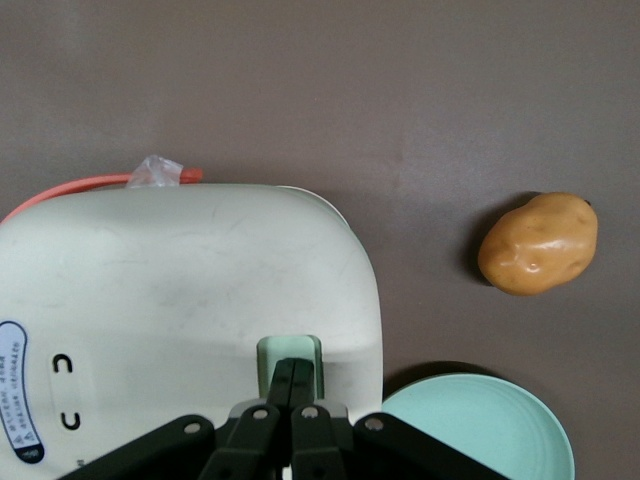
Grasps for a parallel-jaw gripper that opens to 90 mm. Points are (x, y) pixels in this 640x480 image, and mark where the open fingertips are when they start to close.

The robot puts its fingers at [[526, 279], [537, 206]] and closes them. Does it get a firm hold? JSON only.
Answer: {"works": false, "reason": "too_narrow"}

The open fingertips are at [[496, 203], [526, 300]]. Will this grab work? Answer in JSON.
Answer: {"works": true}

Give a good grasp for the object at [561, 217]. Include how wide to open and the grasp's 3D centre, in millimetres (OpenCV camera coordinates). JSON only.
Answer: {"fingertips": [[524, 298], [539, 186]], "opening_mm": 90, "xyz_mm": [165, 2, 304]}

